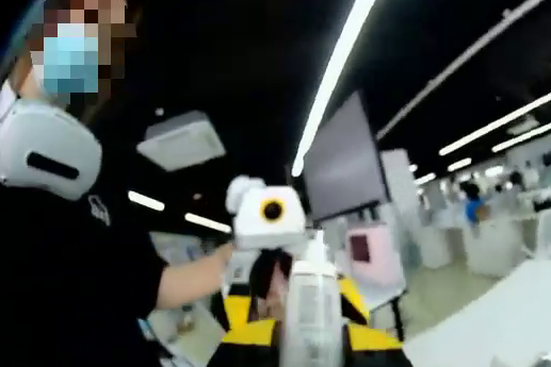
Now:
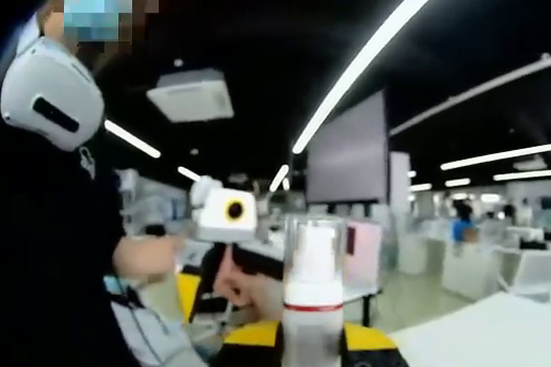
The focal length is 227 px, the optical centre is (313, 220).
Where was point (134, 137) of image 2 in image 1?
[136, 194]
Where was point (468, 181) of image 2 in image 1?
[469, 160]
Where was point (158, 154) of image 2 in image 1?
[162, 206]
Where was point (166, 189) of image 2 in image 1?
[179, 239]
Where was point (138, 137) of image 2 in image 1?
[139, 193]
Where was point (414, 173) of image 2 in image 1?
[415, 167]
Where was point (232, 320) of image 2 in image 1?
hidden
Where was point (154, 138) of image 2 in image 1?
[154, 191]
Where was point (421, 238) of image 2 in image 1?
[438, 229]
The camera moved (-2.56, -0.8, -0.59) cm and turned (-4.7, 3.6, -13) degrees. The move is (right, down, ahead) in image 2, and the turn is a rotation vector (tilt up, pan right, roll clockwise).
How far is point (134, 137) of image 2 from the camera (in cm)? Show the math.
Match in image 1: (136, 194)
Lens distortion: too large to triangulate
Depth ≈ 310.6 cm
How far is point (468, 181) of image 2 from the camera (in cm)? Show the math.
Match in image 1: (469, 160)
Lens distortion: too large to triangulate
Depth ≈ 459.1 cm
